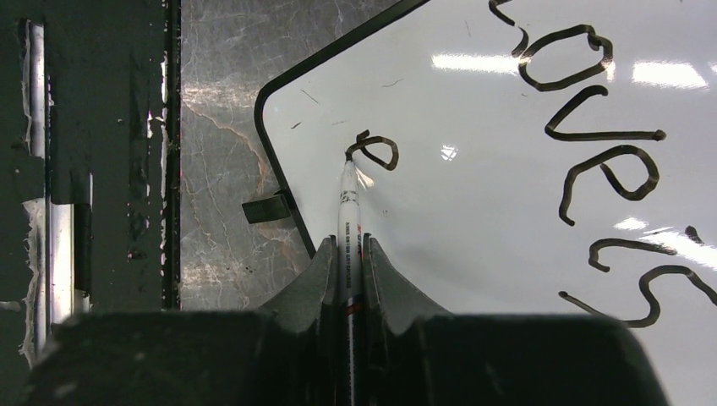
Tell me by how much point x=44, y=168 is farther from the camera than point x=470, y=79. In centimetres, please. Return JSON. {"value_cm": 4.9}
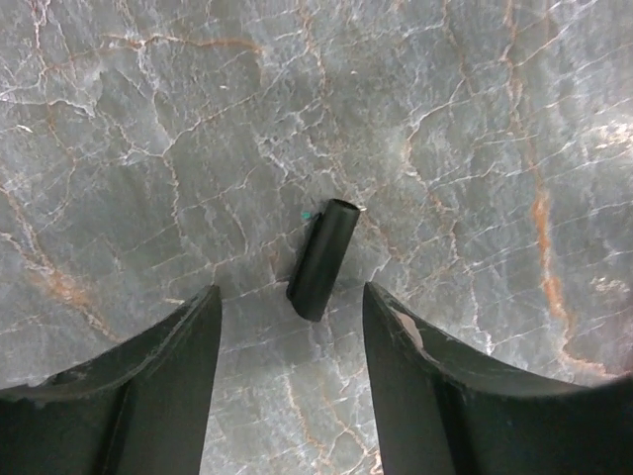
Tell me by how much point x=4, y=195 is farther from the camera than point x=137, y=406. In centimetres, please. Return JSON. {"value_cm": 6.2}
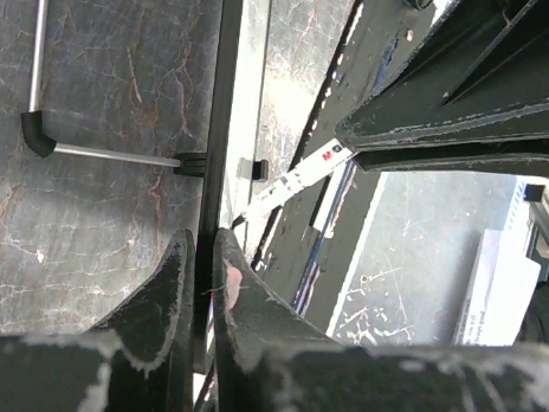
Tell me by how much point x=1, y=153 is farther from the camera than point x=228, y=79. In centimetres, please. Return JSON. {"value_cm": 10.5}
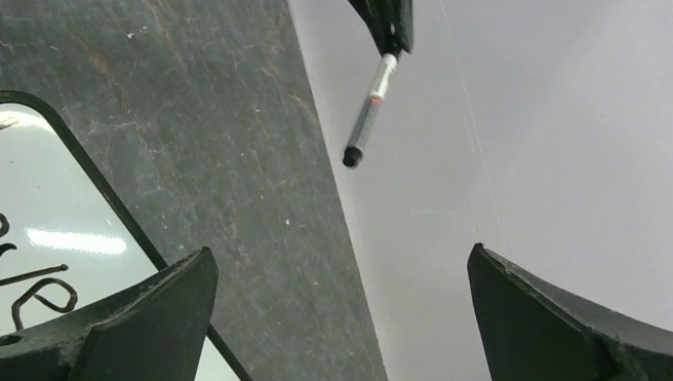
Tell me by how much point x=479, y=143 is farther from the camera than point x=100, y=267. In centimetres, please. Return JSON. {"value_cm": 41.2}
